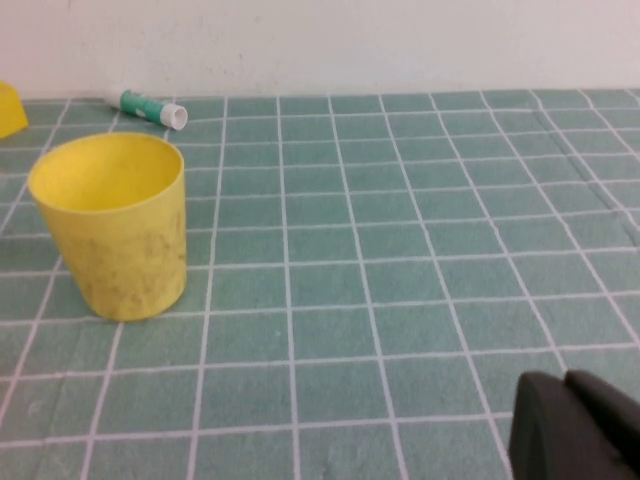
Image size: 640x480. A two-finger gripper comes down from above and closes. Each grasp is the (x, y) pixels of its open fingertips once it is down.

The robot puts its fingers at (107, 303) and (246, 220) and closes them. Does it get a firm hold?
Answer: No

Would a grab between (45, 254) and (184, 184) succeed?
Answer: Yes

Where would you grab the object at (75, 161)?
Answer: [[30, 231], [198, 201]]

